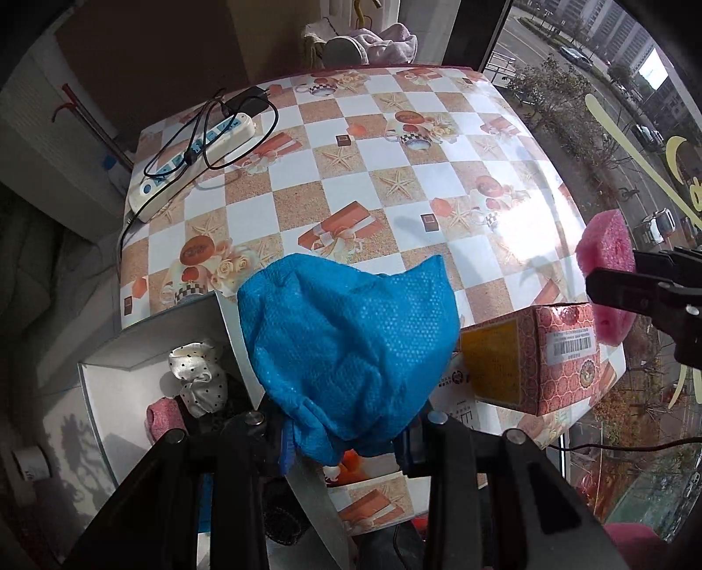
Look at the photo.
(1) What distance separates the white box near x=131, y=350 from the camera (centimetres)?
Solution: 22.8
(2) How much farther off is the spot at x=424, y=158 than the dotted white fabric near x=197, y=373 (centimetres)?
Solution: 13.0
(3) I'd like the distance from the camera to the blue cloth near x=351, y=350. In centimetres, please.
Solution: 7.6
(4) What's the distance from my viewpoint to the spot at x=417, y=360 (centimetres)?
Solution: 7.6
(5) Tell me the distance from the camera to the spot at x=360, y=102. In centimetres, please.
Solution: 37.8
(6) which is nearer, the spot at x=209, y=350 or the spot at x=248, y=374
Solution: spot at x=248, y=374
(7) What's the z-distance of the spot at x=534, y=179 from the camera (centimetres)?
Solution: 35.6
